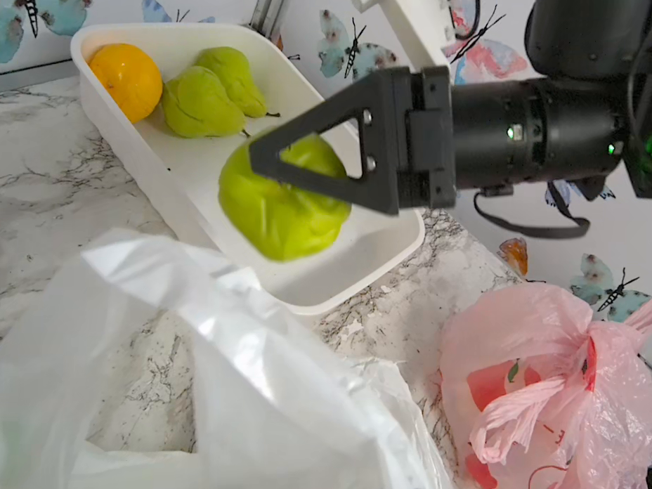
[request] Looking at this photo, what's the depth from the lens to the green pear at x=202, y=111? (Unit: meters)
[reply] About 0.506 m.
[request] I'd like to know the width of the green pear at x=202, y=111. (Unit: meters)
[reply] About 0.070 m, judging by the image.
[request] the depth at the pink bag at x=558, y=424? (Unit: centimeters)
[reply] About 40.5 cm from the camera.
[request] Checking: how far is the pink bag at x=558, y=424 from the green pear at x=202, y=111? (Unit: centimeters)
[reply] Around 45.2 cm.
